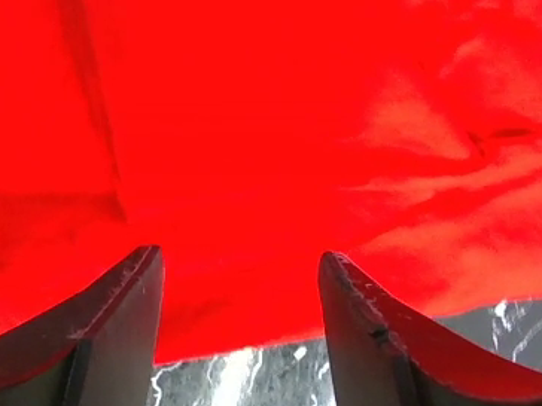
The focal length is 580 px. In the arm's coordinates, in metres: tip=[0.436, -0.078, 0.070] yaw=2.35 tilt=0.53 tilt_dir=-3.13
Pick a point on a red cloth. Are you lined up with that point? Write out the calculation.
Red cloth: pixel (422, 54)
Where the gripper would land: (187, 186)
Error right in the image ≈ 0.083 m
Error up in the image ≈ 0.037 m
Image right, in the arm's axes = (cos(yaw), sin(yaw)) = (cos(2.35), sin(2.35)) = (-0.703, 0.711)
Image up, in the arm's axes = (-sin(yaw), cos(yaw)) = (-0.711, -0.703)
Move = error right × image right + error up × image up = 0.083 × (-0.703, 0.711) + 0.037 × (-0.711, -0.703) = (-0.085, 0.033) m
New position = tip + move = (0.436, -0.078) + (-0.085, 0.033) = (0.351, -0.045) m
Length of the move = √((-0.085)² + 0.033²) = 0.091 m
Lined up (within 0.02 m)? 0.091 ≥ 0.02, so no
